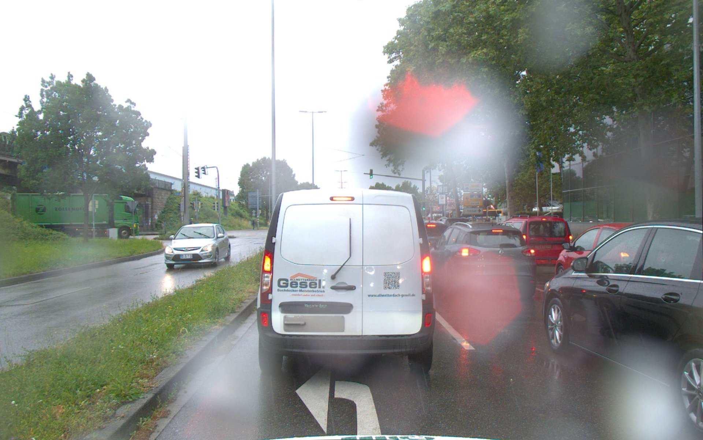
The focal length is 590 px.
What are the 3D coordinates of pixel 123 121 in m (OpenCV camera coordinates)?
(-12.45, -4.82, 31.44)

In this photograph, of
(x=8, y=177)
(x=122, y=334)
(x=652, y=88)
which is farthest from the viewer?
(x=8, y=177)

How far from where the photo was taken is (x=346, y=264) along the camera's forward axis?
546cm

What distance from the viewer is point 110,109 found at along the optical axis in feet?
103

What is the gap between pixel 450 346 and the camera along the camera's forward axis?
5.42m

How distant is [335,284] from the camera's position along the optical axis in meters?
5.45

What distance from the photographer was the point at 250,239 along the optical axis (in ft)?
18.0

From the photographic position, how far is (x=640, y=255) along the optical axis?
5317 mm

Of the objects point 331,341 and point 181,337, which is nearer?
point 331,341

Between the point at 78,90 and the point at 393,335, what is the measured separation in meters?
30.4

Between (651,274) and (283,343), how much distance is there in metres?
3.33

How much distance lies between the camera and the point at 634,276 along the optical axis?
5358 millimetres

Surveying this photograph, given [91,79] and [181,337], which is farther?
[91,79]

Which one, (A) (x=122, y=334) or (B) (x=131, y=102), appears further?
(B) (x=131, y=102)

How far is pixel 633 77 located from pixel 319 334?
48.0 ft

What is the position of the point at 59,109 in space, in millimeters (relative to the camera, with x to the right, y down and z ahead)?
(-15082, -5152, 29962)

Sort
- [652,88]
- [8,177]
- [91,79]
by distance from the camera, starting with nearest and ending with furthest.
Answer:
[652,88] → [91,79] → [8,177]

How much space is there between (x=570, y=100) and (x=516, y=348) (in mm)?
15654

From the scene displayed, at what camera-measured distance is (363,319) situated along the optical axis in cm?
544

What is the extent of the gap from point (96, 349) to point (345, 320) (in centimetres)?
256

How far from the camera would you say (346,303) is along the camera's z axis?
214 inches

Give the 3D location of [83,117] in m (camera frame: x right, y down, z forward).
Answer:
(-14.08, -4.85, 30.37)

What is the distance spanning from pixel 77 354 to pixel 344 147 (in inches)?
120
